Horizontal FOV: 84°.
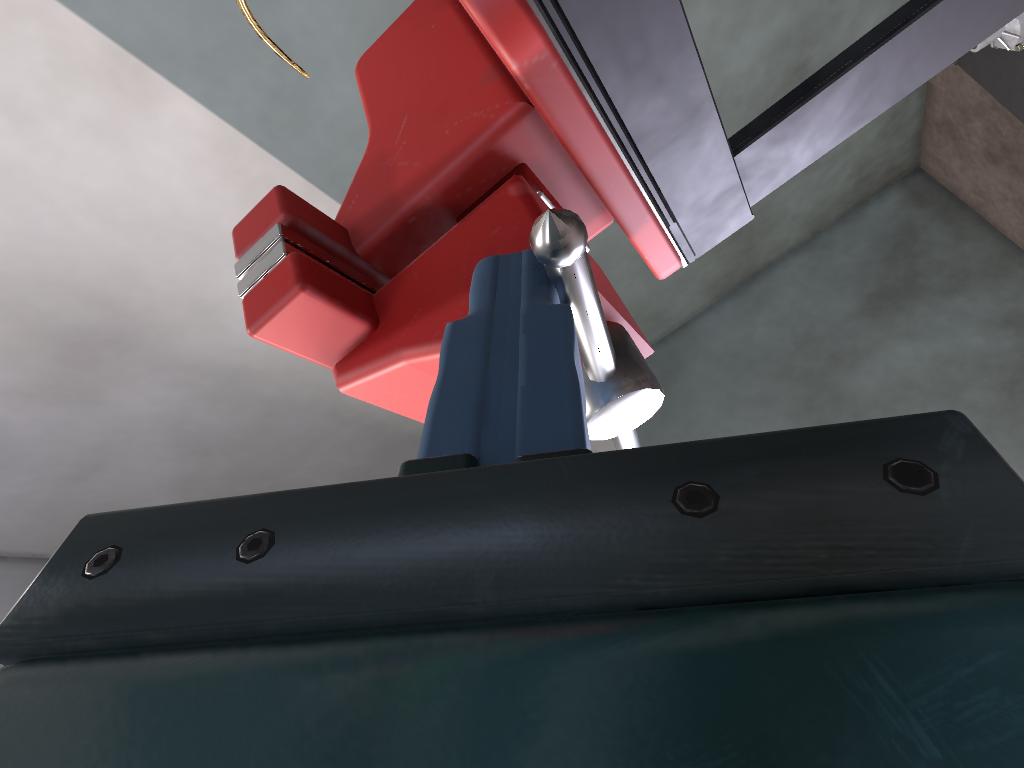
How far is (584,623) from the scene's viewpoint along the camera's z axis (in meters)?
0.052

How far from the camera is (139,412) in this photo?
4.629 feet

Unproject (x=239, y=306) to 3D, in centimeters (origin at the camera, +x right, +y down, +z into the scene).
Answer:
(-60.8, -17.3, 126.1)

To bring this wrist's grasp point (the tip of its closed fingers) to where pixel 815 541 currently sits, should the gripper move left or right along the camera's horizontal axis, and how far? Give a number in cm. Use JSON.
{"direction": "right", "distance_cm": 2.6}

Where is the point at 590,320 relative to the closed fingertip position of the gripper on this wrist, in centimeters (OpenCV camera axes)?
(1.8, 1.0, -0.9)

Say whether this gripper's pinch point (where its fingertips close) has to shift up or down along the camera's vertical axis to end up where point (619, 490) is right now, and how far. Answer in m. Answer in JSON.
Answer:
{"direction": "down", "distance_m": 0.038}

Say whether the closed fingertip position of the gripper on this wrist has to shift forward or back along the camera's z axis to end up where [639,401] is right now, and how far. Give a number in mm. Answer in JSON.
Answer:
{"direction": "forward", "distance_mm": 22}

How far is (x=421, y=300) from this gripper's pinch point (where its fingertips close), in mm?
50

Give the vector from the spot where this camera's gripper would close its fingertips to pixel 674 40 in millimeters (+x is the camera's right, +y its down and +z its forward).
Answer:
(56, -97, 53)

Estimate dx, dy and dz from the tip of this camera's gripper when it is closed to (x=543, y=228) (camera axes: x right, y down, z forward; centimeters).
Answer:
(0.5, -0.6, -3.5)

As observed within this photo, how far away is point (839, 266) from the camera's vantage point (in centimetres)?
181.0

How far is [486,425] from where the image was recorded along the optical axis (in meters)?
0.095

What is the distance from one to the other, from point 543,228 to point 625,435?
0.113 m

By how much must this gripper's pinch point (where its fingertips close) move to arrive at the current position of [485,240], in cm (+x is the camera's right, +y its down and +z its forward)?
(-1.0, -2.0, 3.1)

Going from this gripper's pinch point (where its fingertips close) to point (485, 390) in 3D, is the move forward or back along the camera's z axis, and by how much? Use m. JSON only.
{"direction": "back", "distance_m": 0.049}

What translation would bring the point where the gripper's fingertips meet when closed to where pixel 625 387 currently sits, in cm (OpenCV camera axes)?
(3.2, 2.7, 1.7)

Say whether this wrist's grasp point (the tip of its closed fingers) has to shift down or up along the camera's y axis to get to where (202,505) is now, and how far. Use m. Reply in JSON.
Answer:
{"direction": "down", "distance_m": 0.042}

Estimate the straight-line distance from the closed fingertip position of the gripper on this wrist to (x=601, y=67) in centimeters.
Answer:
10.5
